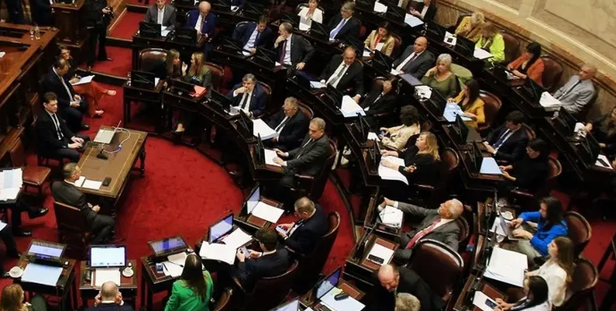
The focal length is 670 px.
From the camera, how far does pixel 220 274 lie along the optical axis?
7.15m

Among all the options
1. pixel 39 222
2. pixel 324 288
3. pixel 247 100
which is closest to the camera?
pixel 324 288

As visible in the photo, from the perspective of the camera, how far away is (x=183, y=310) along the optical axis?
634 cm

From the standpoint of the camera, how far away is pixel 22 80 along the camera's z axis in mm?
9923

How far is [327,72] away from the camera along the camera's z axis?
36.3 ft

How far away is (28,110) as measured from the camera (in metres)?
10.3

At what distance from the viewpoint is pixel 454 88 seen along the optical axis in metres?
10.6

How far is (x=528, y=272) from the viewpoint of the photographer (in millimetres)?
6920

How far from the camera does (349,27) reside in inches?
473

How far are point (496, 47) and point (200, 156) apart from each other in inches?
215

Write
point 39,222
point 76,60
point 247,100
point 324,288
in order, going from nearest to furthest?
point 324,288
point 39,222
point 247,100
point 76,60

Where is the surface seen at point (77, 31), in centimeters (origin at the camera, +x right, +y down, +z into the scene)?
(-422, -226, 1207)

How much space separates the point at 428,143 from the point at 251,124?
2471mm

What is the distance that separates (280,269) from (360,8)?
23.9ft

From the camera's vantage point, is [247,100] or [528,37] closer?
[247,100]

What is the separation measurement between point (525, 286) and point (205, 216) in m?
4.22

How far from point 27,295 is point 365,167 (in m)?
4.29

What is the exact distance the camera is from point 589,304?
284 inches

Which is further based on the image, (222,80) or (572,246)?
(222,80)

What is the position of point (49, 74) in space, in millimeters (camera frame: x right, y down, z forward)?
(-3824, -1195, 9732)

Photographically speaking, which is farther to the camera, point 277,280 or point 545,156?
point 545,156

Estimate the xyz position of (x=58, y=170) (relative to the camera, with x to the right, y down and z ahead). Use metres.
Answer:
(-3.56, 0.21, 9.32)

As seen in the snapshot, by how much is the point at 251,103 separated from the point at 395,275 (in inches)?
170
